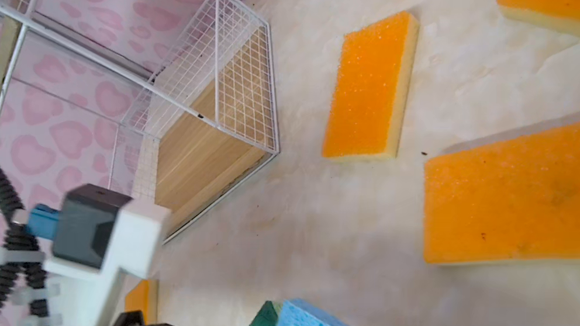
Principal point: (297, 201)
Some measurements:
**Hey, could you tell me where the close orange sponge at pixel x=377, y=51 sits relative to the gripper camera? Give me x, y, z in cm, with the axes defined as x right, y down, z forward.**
(6.7, -12.6, 33.2)

